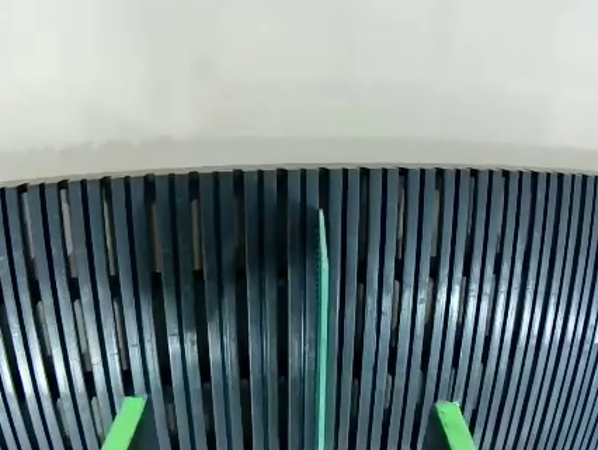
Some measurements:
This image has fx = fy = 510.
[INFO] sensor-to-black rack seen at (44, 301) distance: 17 centimeters
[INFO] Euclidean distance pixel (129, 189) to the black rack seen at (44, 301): 5 centimeters
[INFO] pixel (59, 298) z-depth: 17 centimeters
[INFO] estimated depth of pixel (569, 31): 22 centimeters
